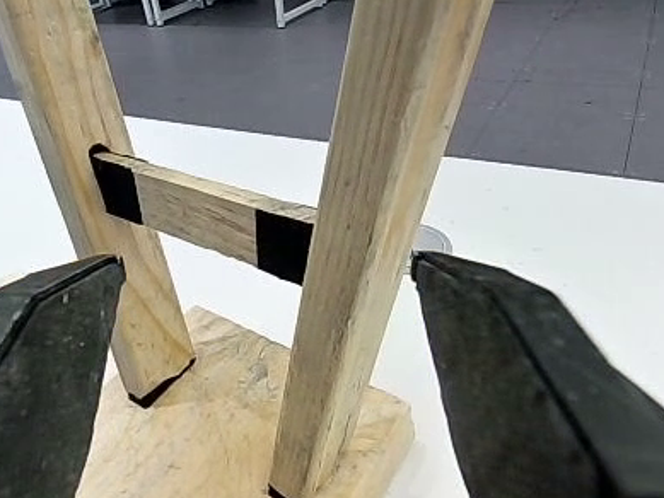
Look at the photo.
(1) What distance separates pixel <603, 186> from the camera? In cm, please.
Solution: 40.4 centimeters
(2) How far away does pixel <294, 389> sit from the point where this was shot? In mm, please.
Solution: 168 millimeters
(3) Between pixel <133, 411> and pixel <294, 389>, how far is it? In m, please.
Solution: 0.114 meters
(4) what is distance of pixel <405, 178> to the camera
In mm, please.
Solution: 114 millimeters
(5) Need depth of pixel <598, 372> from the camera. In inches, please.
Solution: 2.5 inches
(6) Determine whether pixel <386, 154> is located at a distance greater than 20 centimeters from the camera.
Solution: No
